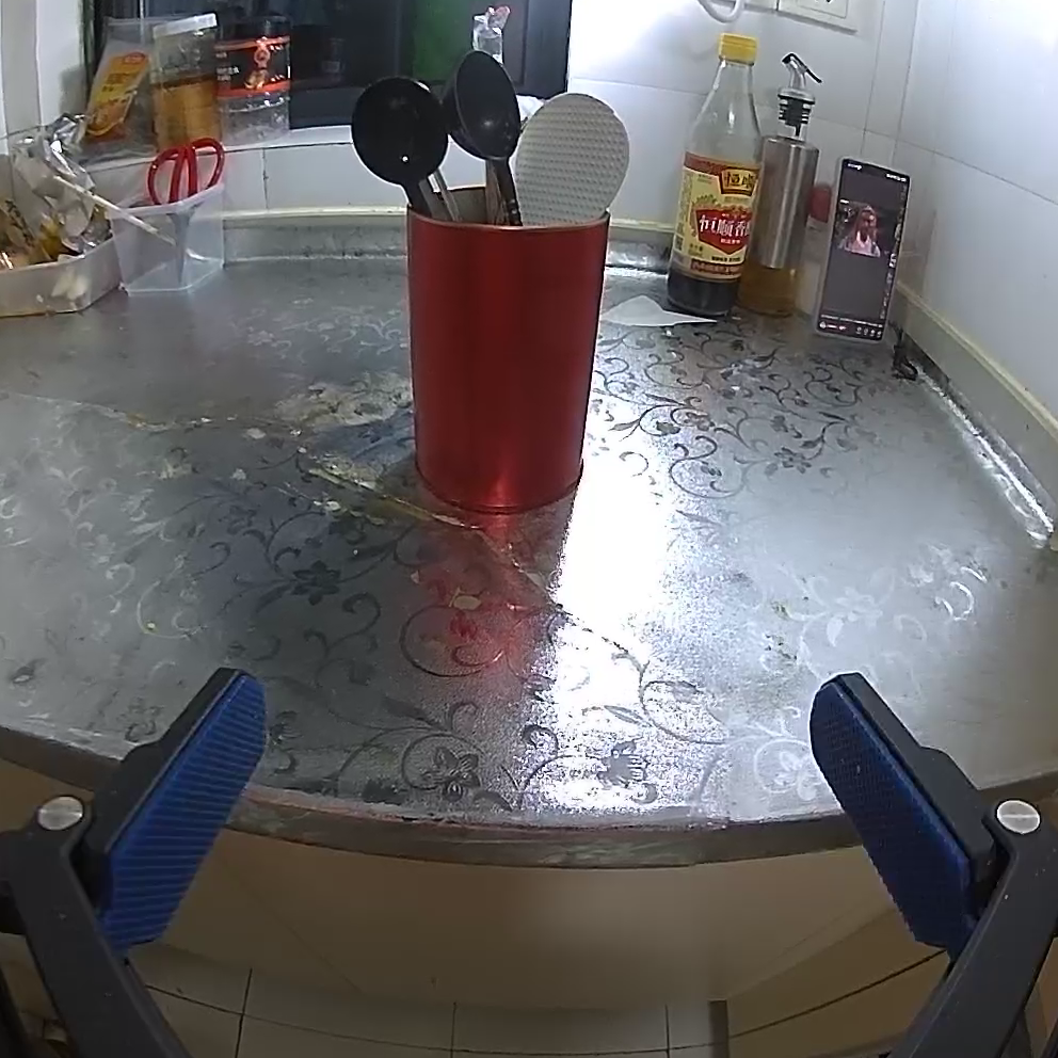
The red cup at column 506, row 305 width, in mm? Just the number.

82

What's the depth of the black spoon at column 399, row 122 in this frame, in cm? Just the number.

23.1

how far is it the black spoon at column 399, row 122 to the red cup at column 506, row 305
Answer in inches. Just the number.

3.5

